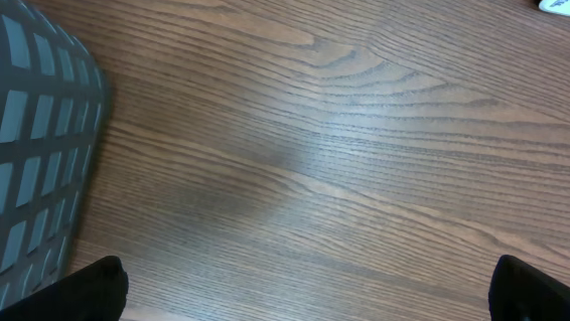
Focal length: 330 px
Please report the distance between the lens and the spot at pixel <299, 51>. Use centimeters.
It's roughly 29.2 centimetres from the lens.

How far back is the spot at pixel <277, 260> relative to the spot at pixel <19, 145>, as seen by the camera, in centimeters?
About 15.5 centimetres.

I'd like to know the distance between the spot at pixel <531, 304> and the spot at pixel <226, 209>. Use centimeters.
Looks like 25.2 centimetres.

Tell me the distance between the camera and the spot at pixel <531, 304>. Use centimeters.
It's roughly 7.6 centimetres from the lens.

Guess how far the spot at pixel <428, 266> is from the lens. Use centimeters.
Around 32.3 centimetres.

Please give distance of the spot at pixel <277, 260> from the spot at pixel <19, 145>. Use centimeters.
22.1 centimetres or so.

What's the depth to the spot at pixel <226, 209>, in centimeters?
That's 30.2 centimetres.

Tell me the distance from the viewpoint to the spot at pixel <403, 142>. Use centimeters.
It's roughly 30.7 centimetres from the lens.

